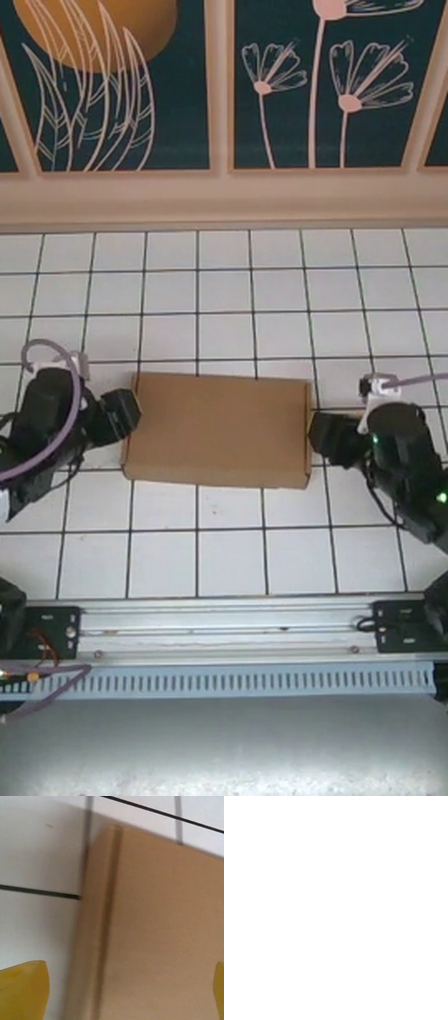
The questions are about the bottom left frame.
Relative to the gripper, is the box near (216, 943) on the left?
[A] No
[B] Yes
[A] No
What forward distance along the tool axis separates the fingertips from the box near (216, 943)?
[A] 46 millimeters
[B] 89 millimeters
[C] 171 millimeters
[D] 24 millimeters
[B] 89 millimeters
